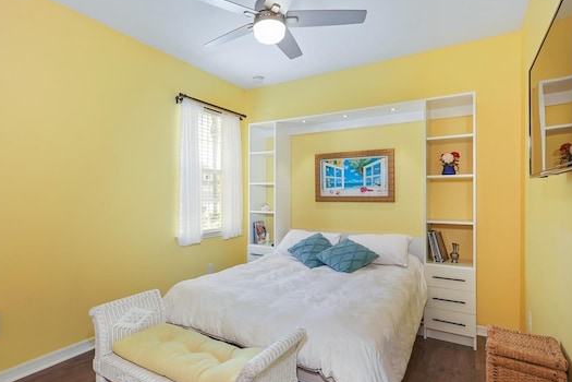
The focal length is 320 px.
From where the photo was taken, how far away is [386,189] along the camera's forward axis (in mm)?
3578

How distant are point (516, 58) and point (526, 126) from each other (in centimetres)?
69

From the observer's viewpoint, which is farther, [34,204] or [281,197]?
[281,197]

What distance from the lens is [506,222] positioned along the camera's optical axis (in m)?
2.98

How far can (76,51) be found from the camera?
2562mm

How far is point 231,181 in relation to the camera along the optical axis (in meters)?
4.05

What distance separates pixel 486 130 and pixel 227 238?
3013 mm

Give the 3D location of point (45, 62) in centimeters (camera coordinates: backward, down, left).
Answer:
(-235, -97, 183)

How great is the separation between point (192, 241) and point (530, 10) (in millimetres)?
3614

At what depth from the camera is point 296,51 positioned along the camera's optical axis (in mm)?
2498

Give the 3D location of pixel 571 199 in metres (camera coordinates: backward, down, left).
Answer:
(-1.48, 0.04, -1.26)

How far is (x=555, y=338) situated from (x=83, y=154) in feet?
11.1

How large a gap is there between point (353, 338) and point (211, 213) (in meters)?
2.67

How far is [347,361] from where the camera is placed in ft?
4.95

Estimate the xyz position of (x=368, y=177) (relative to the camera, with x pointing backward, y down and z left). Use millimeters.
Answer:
(-3679, -150, -930)

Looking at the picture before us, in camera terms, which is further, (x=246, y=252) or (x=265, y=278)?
(x=246, y=252)

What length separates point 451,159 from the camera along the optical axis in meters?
3.08

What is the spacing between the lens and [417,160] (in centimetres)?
346

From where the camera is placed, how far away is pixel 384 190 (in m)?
3.59

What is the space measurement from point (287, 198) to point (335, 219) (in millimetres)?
671

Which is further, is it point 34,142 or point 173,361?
point 34,142

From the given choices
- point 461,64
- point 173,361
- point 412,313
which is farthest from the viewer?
point 461,64

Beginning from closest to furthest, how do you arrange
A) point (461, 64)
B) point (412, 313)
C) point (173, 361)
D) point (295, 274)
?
1. point (173, 361)
2. point (412, 313)
3. point (295, 274)
4. point (461, 64)
